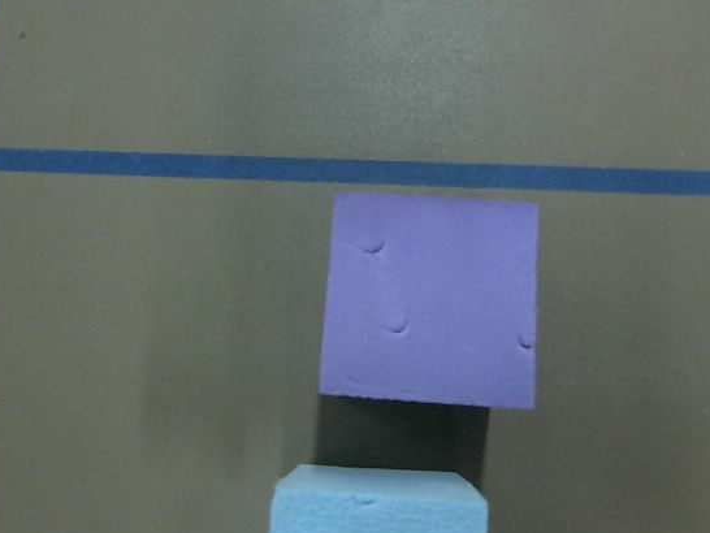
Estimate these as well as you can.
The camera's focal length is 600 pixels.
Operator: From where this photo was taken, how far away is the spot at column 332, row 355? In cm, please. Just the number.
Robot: 17.3
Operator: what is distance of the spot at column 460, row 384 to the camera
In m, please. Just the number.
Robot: 0.171
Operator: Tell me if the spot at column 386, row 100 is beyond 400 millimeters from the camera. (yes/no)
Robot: No
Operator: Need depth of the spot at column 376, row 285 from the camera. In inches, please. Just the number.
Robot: 7.0
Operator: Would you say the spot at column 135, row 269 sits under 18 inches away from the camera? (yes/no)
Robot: Yes
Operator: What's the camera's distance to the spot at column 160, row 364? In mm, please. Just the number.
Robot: 233
